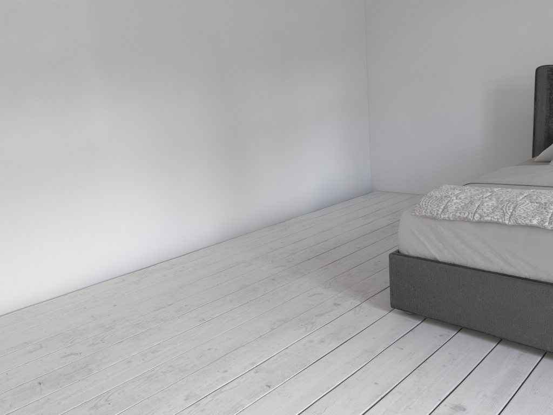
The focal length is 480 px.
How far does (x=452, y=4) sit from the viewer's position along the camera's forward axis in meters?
4.32

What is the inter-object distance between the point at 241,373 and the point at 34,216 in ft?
5.61

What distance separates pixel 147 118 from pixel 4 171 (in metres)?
0.98

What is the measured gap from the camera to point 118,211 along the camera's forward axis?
3.25m

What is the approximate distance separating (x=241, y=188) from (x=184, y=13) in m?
1.41

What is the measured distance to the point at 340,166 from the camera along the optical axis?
16.2 ft

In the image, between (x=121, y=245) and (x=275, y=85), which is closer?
(x=121, y=245)

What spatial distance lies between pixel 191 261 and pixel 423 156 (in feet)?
8.80

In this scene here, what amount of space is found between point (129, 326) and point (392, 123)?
354cm

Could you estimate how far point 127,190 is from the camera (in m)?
3.28

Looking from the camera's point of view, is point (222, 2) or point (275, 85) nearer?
point (222, 2)

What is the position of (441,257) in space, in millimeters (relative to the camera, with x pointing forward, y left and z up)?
(2126, -732, -229)

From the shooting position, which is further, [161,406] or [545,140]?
[545,140]

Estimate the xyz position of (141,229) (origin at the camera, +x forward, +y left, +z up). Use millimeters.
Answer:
(3382, 955, -166)

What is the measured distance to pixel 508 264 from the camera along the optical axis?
192 cm

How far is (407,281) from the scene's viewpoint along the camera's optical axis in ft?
7.42

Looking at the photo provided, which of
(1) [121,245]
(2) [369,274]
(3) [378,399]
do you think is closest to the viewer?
(3) [378,399]

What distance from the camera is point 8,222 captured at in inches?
109

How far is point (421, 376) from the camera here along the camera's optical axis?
185cm

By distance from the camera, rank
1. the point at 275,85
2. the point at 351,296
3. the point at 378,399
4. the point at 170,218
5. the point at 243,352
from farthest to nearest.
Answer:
the point at 275,85
the point at 170,218
the point at 351,296
the point at 243,352
the point at 378,399

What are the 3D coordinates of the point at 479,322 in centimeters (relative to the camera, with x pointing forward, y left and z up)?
(205, -87, -50)

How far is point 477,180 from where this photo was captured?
274cm

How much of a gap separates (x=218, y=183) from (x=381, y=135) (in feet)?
7.01
